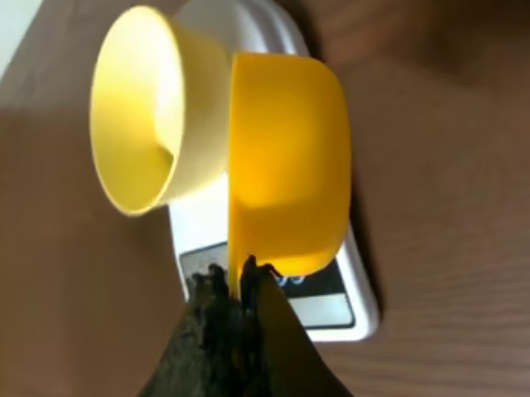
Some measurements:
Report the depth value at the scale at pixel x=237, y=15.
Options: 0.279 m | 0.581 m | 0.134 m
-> 0.279 m
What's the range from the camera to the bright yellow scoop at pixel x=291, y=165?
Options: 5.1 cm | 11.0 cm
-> 11.0 cm
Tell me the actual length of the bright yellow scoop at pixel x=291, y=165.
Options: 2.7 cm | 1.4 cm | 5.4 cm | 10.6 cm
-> 5.4 cm
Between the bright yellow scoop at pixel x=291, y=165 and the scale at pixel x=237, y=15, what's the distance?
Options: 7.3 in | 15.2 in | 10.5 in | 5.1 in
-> 7.3 in
